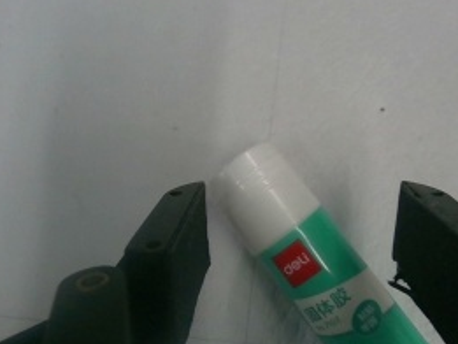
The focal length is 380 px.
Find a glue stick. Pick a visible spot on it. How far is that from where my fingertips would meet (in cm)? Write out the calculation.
Where the fingertips would meet: pixel (298, 211), depth ≈ 11.2 cm
Glue stick: pixel (318, 302), depth ≈ 10.3 cm
Forward = object depth - fingertip depth = 10.3 - 11.2 = -0.9 cm
Right of the fingertips ≈ 0.5 cm
Down from the fingertips ≈ 2.4 cm
Total distance = √(forward² + right² + down²) = √((-0.9)² + 0.5² + 2.4²) = 2.6 cm
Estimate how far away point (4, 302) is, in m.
0.119
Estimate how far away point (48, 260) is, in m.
0.122
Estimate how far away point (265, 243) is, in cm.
10.6
